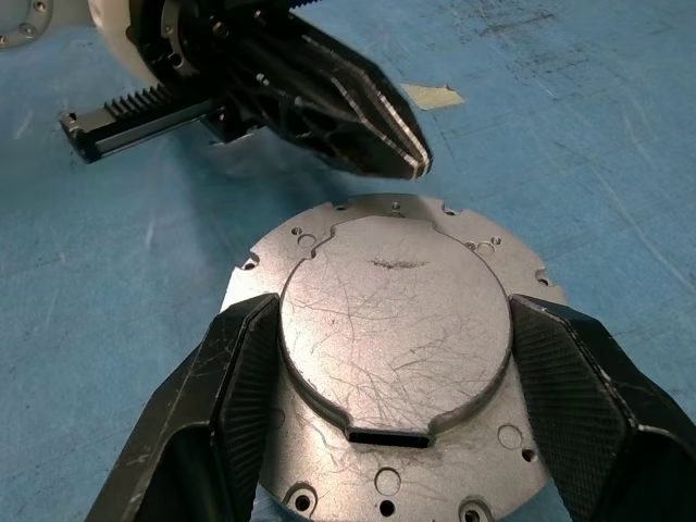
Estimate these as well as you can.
I'd like the distance from the camera to the lid at (394, 327). Round it.
10 centimetres.
I'd like the distance from the camera to the spot at (657, 165). Round it.
19 centimetres.
I'd like the distance from the camera to the spot at (123, 420). Round it.
14 centimetres.
